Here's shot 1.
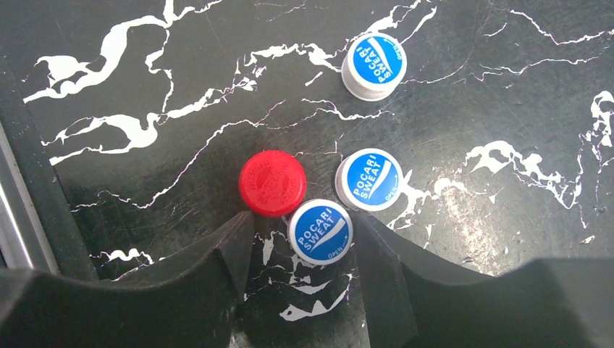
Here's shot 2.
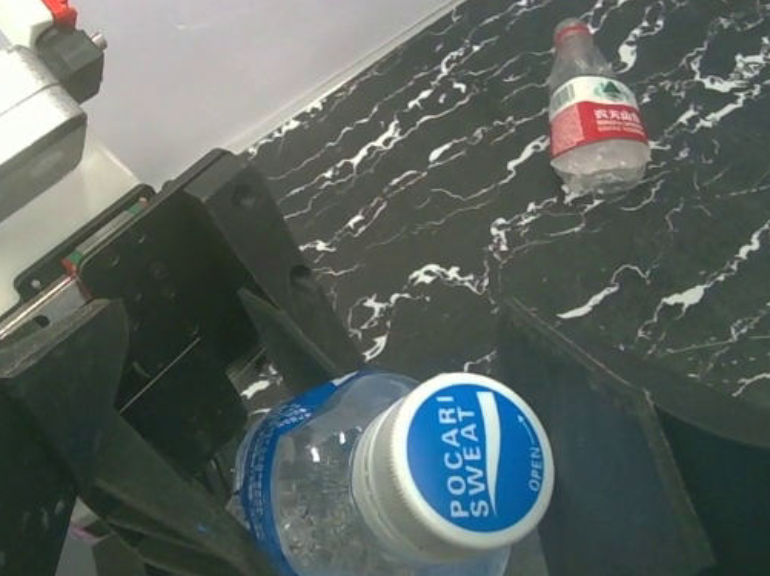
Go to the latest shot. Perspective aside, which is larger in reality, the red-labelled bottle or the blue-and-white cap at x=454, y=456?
The red-labelled bottle.
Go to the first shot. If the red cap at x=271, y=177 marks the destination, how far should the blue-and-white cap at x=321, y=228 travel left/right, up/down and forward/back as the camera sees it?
Left by 0.9 inches / up by 0.9 inches / back by 0.0 inches.
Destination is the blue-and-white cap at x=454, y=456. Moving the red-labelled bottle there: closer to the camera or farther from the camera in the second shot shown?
Closer.
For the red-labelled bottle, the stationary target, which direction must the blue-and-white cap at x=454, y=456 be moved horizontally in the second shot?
Right.
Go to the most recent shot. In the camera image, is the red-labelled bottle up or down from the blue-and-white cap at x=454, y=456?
Up.
